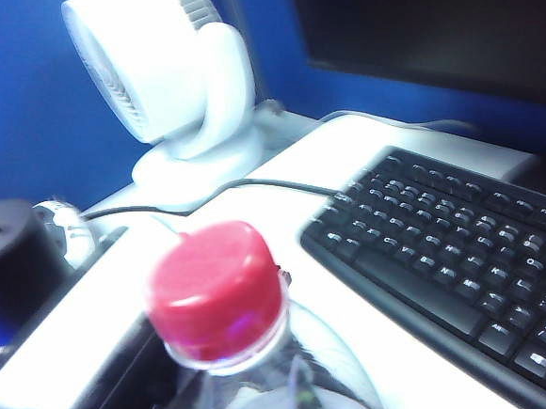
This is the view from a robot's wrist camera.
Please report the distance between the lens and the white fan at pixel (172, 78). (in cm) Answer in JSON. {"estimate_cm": 53.1}
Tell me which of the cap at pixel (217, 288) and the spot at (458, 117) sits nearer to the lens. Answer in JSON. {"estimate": "cap at pixel (217, 288)"}
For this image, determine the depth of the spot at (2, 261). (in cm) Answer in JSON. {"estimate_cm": 17.3}
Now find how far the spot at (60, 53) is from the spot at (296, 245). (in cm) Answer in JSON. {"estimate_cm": 48.4}
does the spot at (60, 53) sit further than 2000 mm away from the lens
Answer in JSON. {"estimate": false}
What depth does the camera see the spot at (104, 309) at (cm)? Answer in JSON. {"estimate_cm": 12.1}
